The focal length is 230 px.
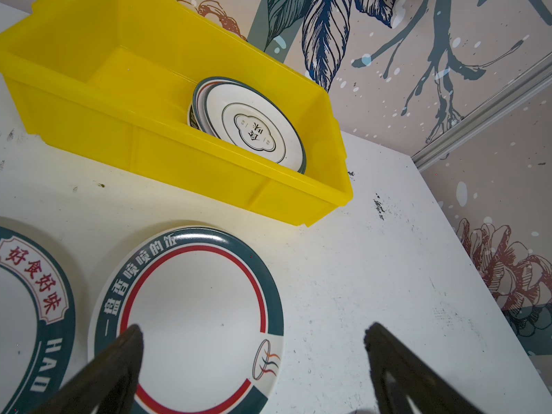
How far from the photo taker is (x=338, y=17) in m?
0.427

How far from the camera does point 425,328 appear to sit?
407mm

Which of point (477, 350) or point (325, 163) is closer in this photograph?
point (325, 163)

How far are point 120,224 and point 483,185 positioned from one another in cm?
83.8

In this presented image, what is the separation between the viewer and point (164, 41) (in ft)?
1.136

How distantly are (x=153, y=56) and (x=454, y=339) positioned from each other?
67.3 cm

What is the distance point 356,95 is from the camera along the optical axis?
57.2 cm

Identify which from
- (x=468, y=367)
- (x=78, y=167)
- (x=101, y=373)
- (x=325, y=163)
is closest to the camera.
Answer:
(x=101, y=373)

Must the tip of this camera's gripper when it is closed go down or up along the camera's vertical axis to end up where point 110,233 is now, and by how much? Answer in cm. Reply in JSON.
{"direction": "up", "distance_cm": 2.4}

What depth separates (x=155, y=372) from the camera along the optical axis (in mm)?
188

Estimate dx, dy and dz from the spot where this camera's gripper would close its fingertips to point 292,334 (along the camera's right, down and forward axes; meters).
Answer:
(0.028, 0.090, 0.184)

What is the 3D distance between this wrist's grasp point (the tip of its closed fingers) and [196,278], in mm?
167

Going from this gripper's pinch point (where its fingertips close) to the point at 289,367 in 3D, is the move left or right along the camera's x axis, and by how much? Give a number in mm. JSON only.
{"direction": "right", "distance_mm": 23}

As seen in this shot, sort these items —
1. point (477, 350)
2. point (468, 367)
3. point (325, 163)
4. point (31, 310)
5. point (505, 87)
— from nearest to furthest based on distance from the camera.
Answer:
1. point (31, 310)
2. point (325, 163)
3. point (468, 367)
4. point (477, 350)
5. point (505, 87)

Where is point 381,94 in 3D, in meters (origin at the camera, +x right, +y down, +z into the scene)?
(0.251, -0.255, 0.586)

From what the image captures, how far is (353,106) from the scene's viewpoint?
1.951ft

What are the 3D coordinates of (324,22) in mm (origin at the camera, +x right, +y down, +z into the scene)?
(86, -315, 428)

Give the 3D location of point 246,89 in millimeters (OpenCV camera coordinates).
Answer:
(-51, -187, 387)

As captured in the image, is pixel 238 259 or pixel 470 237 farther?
pixel 470 237

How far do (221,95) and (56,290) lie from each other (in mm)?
299

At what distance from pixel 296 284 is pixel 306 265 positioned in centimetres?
3.6

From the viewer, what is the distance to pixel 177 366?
199 mm

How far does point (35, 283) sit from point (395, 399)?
0.247 meters

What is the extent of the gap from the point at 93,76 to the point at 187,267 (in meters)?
0.281

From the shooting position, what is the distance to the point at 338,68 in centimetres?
50.7

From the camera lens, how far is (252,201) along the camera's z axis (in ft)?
1.004

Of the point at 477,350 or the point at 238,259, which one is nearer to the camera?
the point at 238,259
